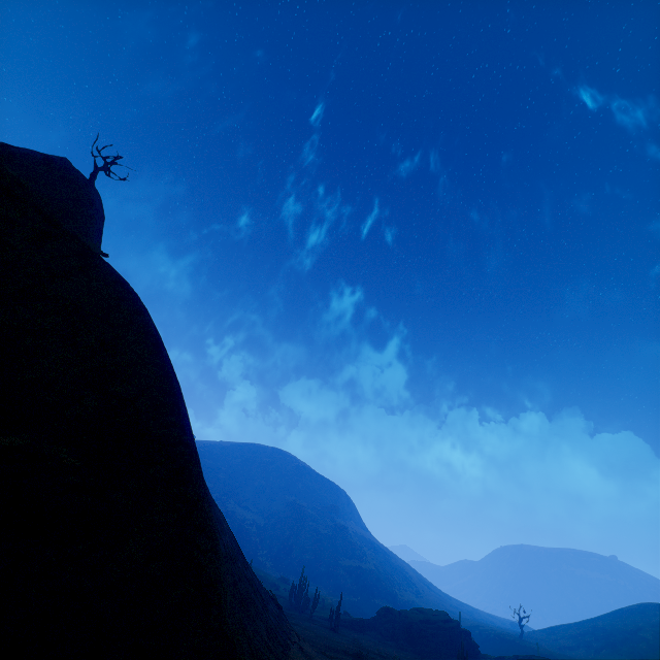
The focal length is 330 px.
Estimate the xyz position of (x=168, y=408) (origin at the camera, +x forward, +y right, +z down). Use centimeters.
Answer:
(1080, -528, 258)

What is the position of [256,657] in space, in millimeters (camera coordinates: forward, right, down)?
(12367, -2763, 12271)

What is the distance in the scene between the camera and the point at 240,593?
1709 cm

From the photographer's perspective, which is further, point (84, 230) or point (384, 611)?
point (384, 611)

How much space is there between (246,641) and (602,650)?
3737 inches

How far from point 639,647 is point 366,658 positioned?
72.9m

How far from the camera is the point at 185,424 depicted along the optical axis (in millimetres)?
11031

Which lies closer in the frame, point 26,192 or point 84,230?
point 26,192

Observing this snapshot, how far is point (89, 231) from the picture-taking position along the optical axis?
18.8m

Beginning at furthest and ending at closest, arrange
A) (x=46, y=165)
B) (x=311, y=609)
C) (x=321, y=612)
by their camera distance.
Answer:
(x=321, y=612) → (x=311, y=609) → (x=46, y=165)

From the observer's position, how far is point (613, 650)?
6500 cm

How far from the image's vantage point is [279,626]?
2195 cm

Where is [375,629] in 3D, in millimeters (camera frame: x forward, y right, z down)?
(48969, 6810, 44454)

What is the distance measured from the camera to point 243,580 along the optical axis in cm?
1925

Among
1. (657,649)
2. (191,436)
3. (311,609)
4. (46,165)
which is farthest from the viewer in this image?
(657,649)

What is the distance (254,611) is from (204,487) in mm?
12706

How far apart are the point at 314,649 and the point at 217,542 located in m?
23.9

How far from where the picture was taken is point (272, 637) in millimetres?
18312

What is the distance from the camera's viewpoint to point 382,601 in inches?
2977

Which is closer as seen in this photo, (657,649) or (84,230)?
(84,230)

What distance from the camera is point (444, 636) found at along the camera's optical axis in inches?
1768

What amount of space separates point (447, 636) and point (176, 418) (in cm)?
5595

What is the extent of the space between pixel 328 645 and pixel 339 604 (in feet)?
41.4
